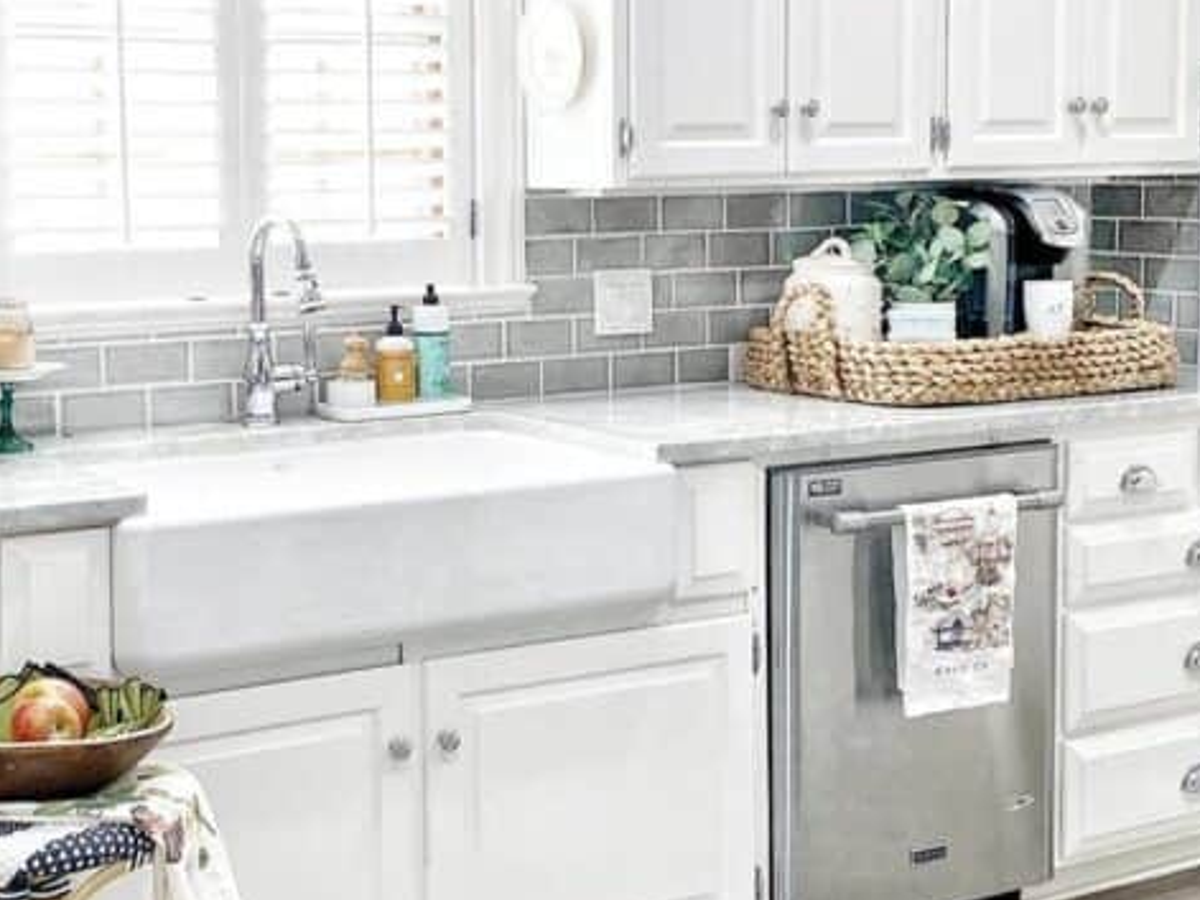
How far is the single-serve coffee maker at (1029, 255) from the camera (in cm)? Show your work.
Endpoints: (1014, 184), (1014, 335)
Physical size ≈ 28.9 cm
Size in pixels = 335 - 184 = 151 px
Focal length ≈ 2150 px
Distance = focal length * physical size / size in pixels = 2150 * 28.9 / 151 = 411.5 cm
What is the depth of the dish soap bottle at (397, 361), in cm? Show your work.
Endpoints: (393, 304), (398, 405)
Physical size ≈ 17.5 cm
Size in pixels = sqrt((398 - 393)^2 + (405 - 304)^2) = 101 px
Distance = focal length * physical size / size in pixels = 2150 * 17.5 / 101 = 372.5 cm
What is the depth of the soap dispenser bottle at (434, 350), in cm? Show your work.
Endpoints: (426, 286), (437, 401)
Physical size ≈ 20.1 cm
Size in pixels = sqrt((437 - 426)^2 + (401 - 286)^2) = 116 px
Distance = focal length * physical size / size in pixels = 2150 * 20.1 / 116 = 372.5 cm
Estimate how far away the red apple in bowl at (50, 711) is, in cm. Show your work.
Endpoints: (10, 712), (91, 711)
Physical size ≈ 9.5 cm
Size in pixels = sqrt((91 - 10)^2 + (712 - 711)^2) = 81 px
Distance = focal length * physical size / size in pixels = 2150 * 9.5 / 81 = 252.2 cm
